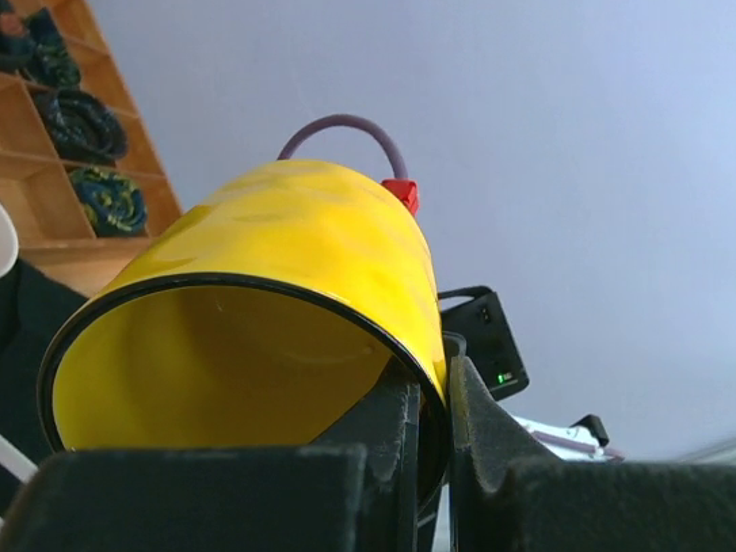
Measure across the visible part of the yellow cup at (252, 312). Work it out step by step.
Actual span ≈ 7.3 cm
Edges: (99, 294), (441, 336)
Apparent span = √((441 - 99)² + (336 - 294)²) = 345 px
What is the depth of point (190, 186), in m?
0.787
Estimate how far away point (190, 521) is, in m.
0.032
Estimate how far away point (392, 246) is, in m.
0.136
